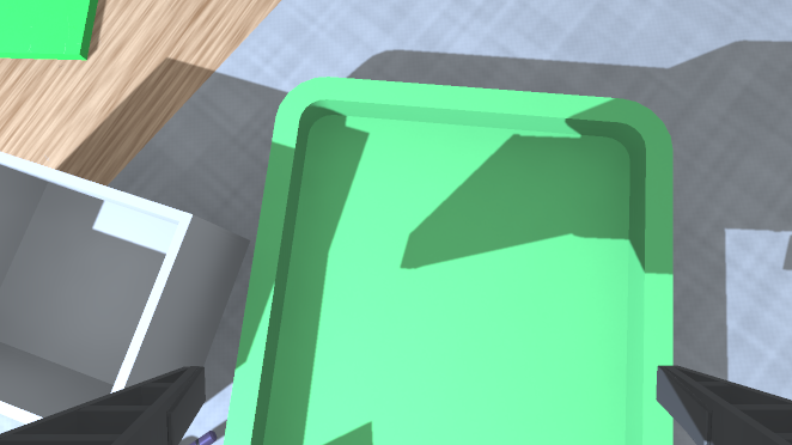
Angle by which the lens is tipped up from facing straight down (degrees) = 10
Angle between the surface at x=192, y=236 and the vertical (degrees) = 0
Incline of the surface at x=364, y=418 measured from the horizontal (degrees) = 0
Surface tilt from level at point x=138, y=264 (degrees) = 0
